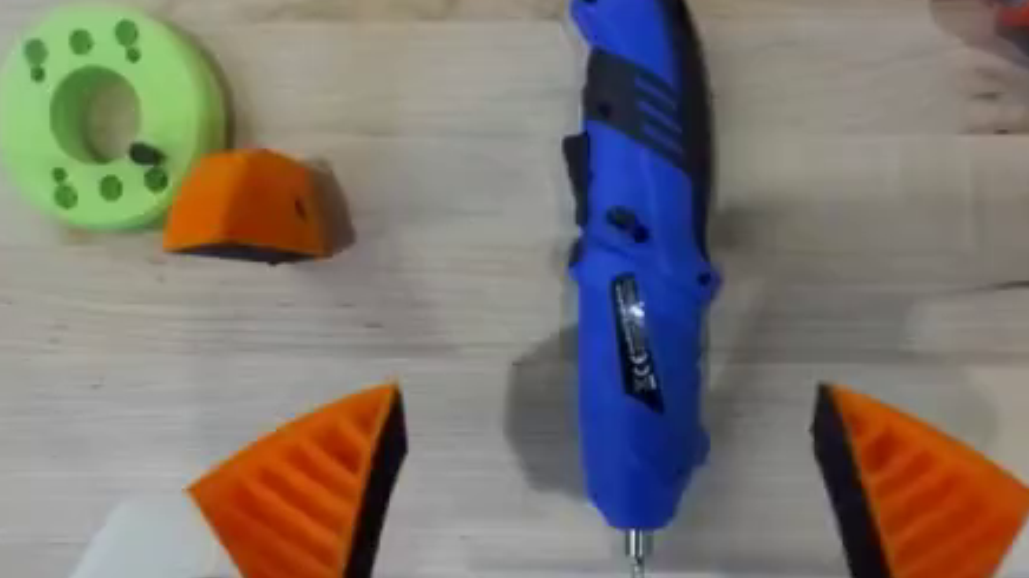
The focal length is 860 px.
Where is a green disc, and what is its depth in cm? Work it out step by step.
Position in the image: (95, 46)
Edges: (31, 197), (172, 32)
Size in the image = sqrt((172 - 31)**2 + (197 - 32)**2) = 217 px
True size ~ 8.7 cm
Distance = focal length * true size / size in the image = 860 * 8.7 / 217 = 34.5 cm
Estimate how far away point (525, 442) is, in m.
0.361
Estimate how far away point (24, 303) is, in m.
0.367
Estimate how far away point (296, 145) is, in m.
0.355
